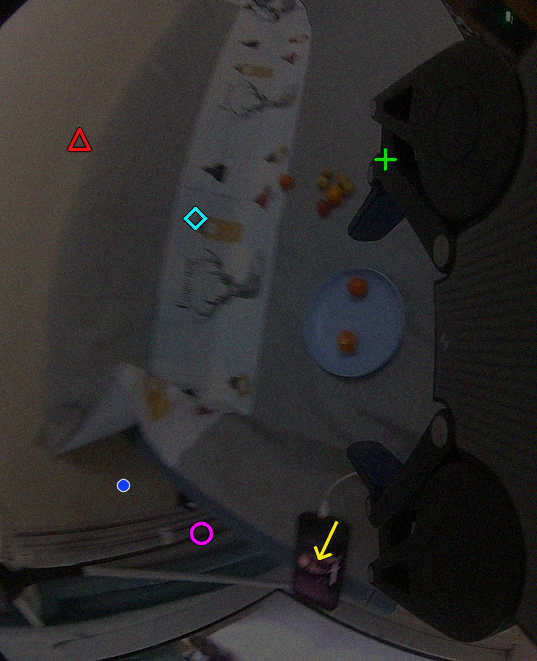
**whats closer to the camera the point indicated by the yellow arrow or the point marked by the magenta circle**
I'd say the point indicated by the yellow arrow.

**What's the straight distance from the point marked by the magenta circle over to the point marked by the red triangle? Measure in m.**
The distance is about 1.225 m.

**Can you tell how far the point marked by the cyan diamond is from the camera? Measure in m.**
Close to 0.722 m.

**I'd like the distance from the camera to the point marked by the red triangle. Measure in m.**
Roughly 0.594 m from the viewpoint.

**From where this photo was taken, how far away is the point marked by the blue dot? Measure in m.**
About 0.834 m.

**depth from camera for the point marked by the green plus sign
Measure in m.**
About 0.081 m.

